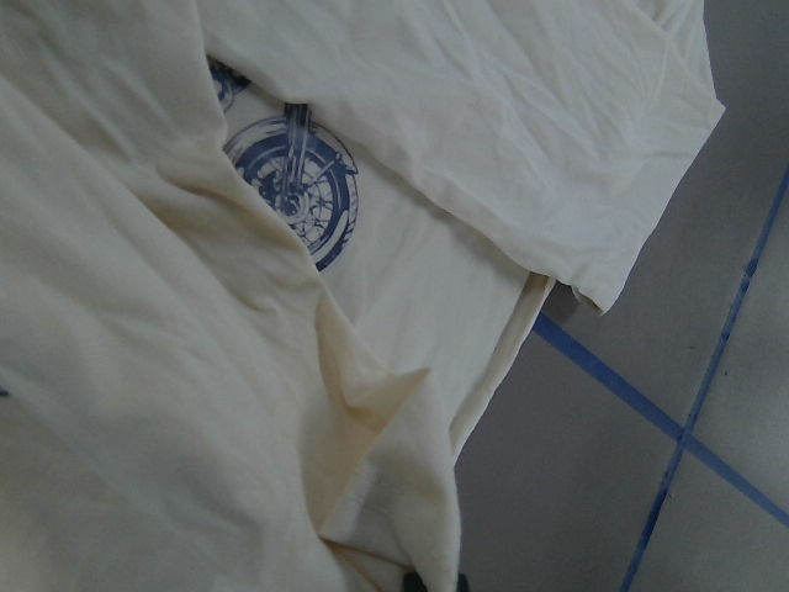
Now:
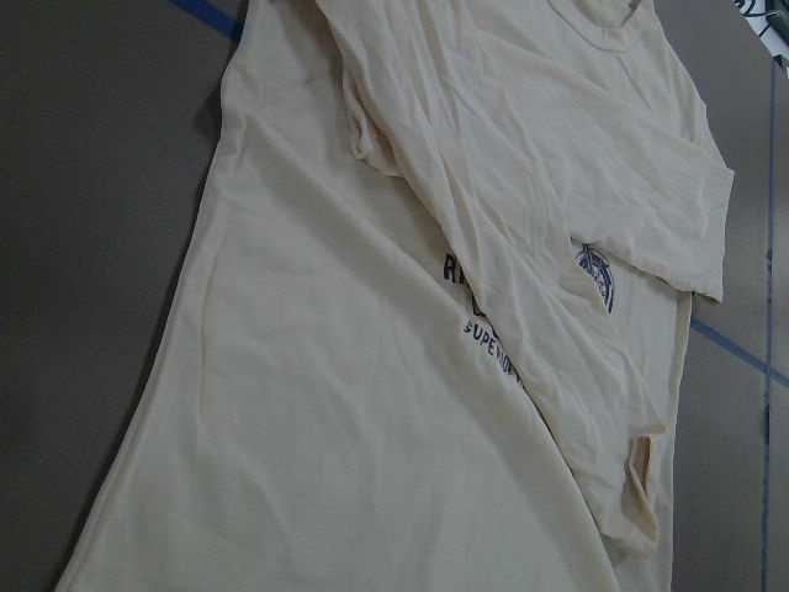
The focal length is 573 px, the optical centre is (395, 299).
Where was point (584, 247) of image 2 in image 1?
[290, 112]
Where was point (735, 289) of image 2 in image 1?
[668, 304]
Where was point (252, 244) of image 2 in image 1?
out of view
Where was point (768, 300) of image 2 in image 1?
[724, 333]
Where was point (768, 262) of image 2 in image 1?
[746, 277]
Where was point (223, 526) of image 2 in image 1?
out of view
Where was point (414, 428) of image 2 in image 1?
out of view
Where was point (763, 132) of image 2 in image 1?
out of view
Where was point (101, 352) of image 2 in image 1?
out of view
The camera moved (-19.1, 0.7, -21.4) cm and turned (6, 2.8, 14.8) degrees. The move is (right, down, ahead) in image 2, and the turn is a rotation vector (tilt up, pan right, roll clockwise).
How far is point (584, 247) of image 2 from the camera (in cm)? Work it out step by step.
Same point in image 1: (290, 112)
Lens distortion: small
Without the rotation = (290, 112) rotated by (-6, -2.8, -14.8) degrees = (228, 210)
Parallax in x = 228 - 584 = -356 px
Pixels from centre = 228 - 395 = -167 px
Depth = (focal length × move right - pixels from centre × move ahead) / parallax = (573 × (-19.1) - (-167) × (-21.4)) / (-356) = (-10944.3 - 3573.8) / (-356) = -14518.1 / (-356) = 40.8 cm
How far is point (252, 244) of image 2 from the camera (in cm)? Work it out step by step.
Same point in image 1: out of view, so can't triangulate
Depth by eye ≈ 24.9 cm
